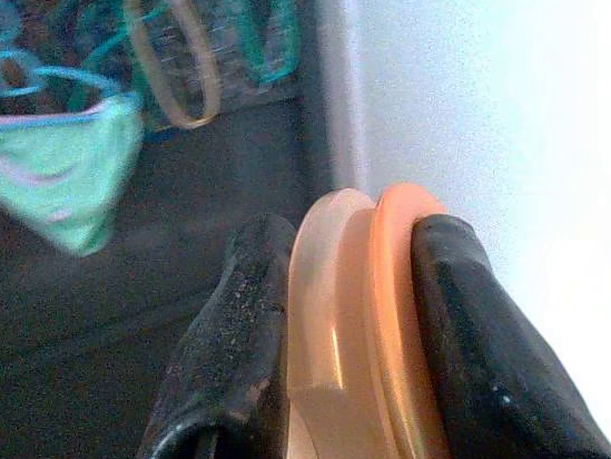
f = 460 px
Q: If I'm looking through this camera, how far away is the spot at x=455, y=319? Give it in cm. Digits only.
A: 6.3
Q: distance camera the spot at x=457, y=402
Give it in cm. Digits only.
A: 5.9
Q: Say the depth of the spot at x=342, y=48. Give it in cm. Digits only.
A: 76.4
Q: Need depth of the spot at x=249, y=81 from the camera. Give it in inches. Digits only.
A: 29.0
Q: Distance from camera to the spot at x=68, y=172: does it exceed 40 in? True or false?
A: false
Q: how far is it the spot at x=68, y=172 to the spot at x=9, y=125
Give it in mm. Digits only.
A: 89
